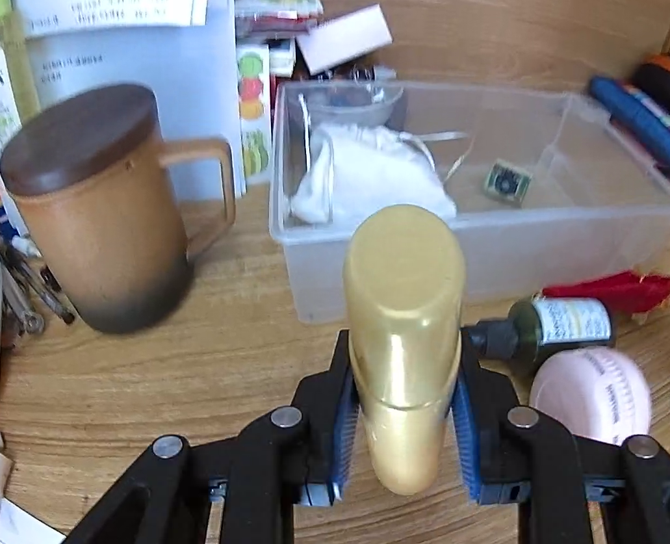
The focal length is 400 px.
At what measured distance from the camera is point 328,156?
0.238 meters

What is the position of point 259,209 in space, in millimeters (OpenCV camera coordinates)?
(-56, -45, 289)

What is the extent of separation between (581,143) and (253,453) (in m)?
0.345

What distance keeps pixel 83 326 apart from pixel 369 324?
0.221 metres

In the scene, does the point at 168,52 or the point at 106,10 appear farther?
the point at 168,52

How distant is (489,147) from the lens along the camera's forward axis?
321 mm

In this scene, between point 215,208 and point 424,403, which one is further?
point 215,208

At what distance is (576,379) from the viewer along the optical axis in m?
0.137

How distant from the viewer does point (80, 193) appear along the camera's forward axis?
142 mm

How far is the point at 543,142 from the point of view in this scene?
1.050 feet

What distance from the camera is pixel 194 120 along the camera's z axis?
9.94 inches

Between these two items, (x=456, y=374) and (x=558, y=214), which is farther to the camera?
(x=558, y=214)

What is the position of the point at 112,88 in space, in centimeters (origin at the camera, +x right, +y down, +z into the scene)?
(-12.7, -9.4, 17.8)

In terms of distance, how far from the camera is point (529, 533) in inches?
1.89

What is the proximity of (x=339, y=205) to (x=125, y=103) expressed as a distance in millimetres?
139

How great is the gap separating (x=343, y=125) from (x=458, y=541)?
274mm

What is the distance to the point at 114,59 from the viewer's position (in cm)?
20.8

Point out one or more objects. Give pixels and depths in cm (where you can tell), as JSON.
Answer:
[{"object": "gold cylindrical plastic bottle", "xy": [404, 334], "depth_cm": 7.1}, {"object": "clear plastic bin", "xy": [622, 227]}, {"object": "lidded brown mug", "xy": [95, 210], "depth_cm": 15.2}, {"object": "wooden desk", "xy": [180, 373], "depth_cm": 20.2}, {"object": "white cloth pouch", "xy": [375, 175], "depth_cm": 24.1}]
